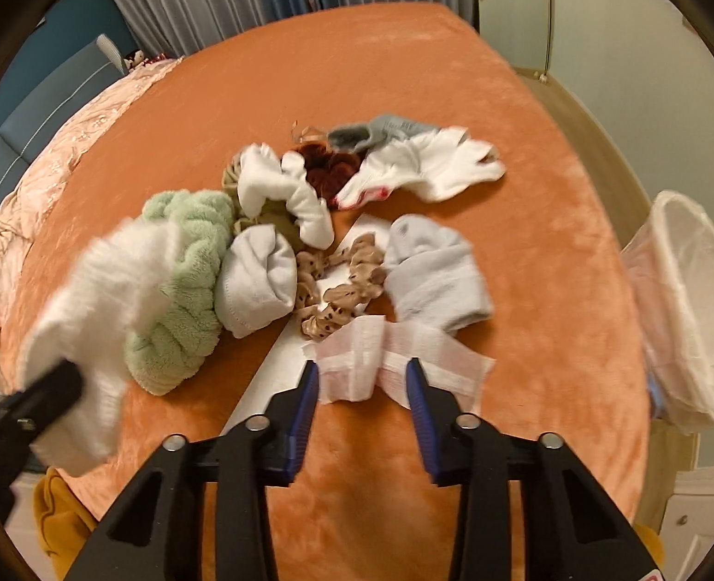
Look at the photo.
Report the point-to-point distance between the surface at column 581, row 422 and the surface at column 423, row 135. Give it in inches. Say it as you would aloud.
ten inches
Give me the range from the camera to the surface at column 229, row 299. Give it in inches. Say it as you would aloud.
six inches
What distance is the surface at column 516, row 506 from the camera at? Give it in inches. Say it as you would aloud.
four inches
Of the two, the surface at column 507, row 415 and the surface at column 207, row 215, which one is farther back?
the surface at column 207, row 215
